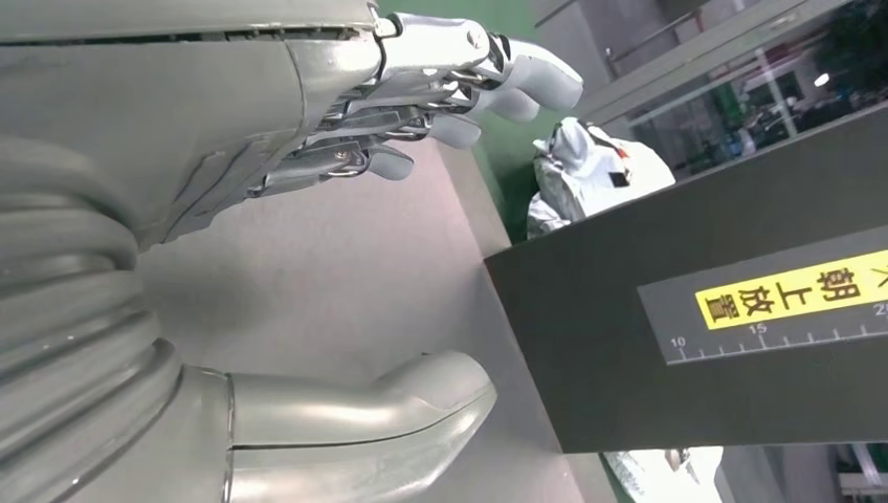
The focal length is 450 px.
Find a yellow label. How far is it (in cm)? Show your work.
Location: (840, 283)
Edge pixels: (790, 270), (800, 314)
Size in the image = √((800 − 790)² + (314 − 270)²) = 45 px
Actual size ≈ 2.3 cm
Depth = focal length × actual size / size in the image = 450 × 2.3 / 45 = 23.0 cm
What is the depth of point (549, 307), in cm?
31.1
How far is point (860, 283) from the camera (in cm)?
21.1
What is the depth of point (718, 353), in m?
0.25
